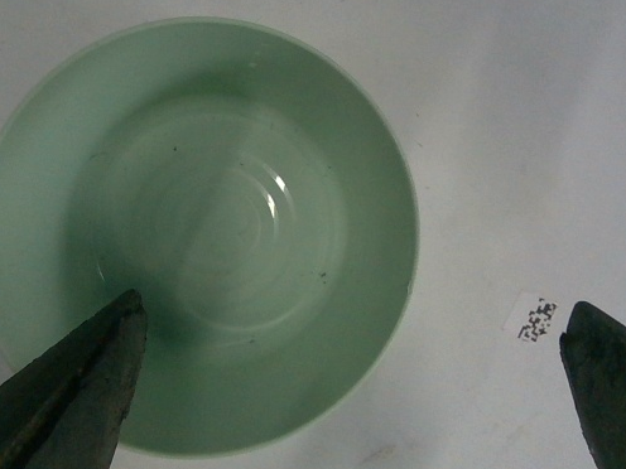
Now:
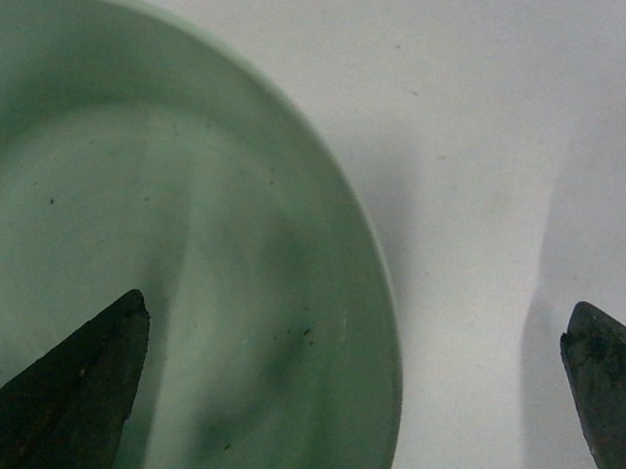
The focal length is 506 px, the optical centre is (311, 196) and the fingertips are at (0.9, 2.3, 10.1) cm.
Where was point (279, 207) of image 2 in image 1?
[327, 192]
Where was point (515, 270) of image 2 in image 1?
[454, 267]
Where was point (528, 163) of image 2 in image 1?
[473, 201]
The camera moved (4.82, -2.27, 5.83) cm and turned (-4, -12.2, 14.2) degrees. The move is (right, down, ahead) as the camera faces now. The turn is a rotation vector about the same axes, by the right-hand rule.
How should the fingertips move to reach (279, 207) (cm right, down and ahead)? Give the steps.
Match in image 1: (327, 192)
Lens distortion: small
Without the rotation = (327, 192) rotated by (4, 12.2, -14.2) degrees = (430, 139)
Disparity in x = 430 - 279 = 151 px
Pixels from centre = 430 - 311 = 119 px
Depth = (focal length × move right - pixels from centre × move ahead) / disparity = (506 × 4.82 - 119 × 5.83) / 151 = (2438.92 - 693.77) / 151 = 1745.15 / 151 = 11.6 cm
Right of the camera = (x - centre x) × depth / focal length = (279 - 311) × 11.6 / 506 = -0.7 cm
Down from the camera = (y - centre y) × depth / focal length = (207 - 196) × 11.6 / 506 = 0.3 cm
Offset = (right, down, depth) - fingertips = (-0.7, 0.3, 11.6) - (0.9, 2.3, 10.1) = (-1.6, -2.0, 1.5) cm
Between the fingers? no
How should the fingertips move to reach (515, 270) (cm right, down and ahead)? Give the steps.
Match in image 1: (454, 267)
Lens distortion: small
Without the rotation = (454, 267) rotated by (4, 12.2, -14.2) degrees = (588, 182)
Disparity in y = 182 - 270 = -88 px
Pixels from centre = 182 - 196 = -14 px
Depth = (focal length × move down - pixels from centre × move ahead) / disparity = (506 × (-2.27) - (-14) × 5.83) / (-88) = (-1148.62 - (-81.62)) / (-88) = -1067 / (-88) = 12.1 cm
Right of the camera = (x - centre x) × depth / focal length = (515 - 311) × 12.1 / 506 = 4.9 cm
Down from the camera = (y - centre y) × depth / focal length = (270 - 196) × 12.1 / 506 = 1.8 cm
Offset = (right, down, depth) - fingertips = (4.9, 1.8, 12.1) - (0.9, 2.3, 10.1) = (4.0, -0.5, 2.0) cm
Between the fingers? no
